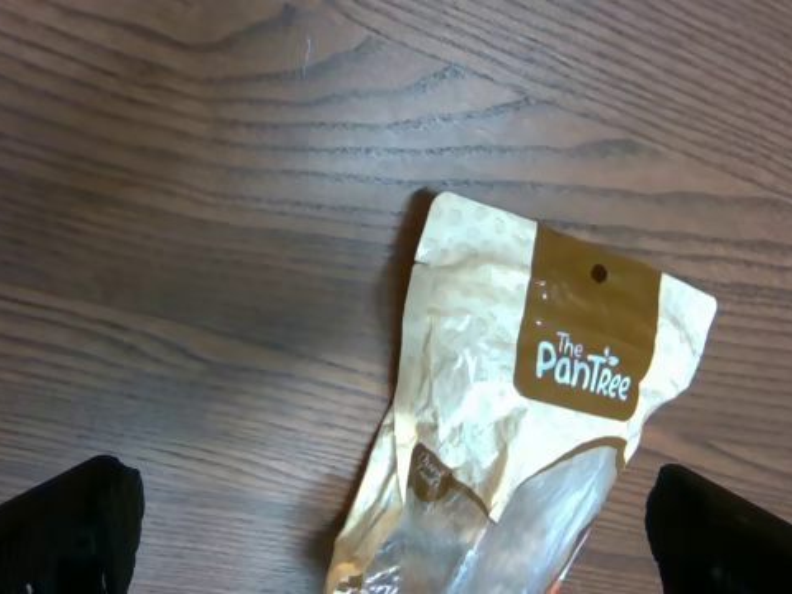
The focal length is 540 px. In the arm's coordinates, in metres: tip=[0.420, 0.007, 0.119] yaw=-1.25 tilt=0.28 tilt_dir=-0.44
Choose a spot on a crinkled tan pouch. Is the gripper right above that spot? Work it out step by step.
Crinkled tan pouch: at (555, 332)
Going straight down, the gripper lands at: (325, 304)
Error right in the picture ≈ 0.084 m
Error up in the picture ≈ -0.007 m
Picture right, in the arm's axes = (cos(yaw), sin(yaw)) = (cos(-1.25), sin(-1.25)) = (0.315, -0.949)
Picture up, in the arm's axes = (-sin(yaw), cos(yaw)) = (0.949, 0.315)
Move = error right · picture right + error up · picture up = 0.084 · (0.315, -0.949) + (-0.007) · (0.949, 0.315) = (0.020, -0.082) m
New position = tip + move = (0.420, 0.007) + (0.020, -0.082) = (0.440, -0.075) m
Distance to move = √(0.020² + (-0.082)²) = 0.084 m
Lined up (within 0.02 m)? 0.084 ≥ 0.02, so no
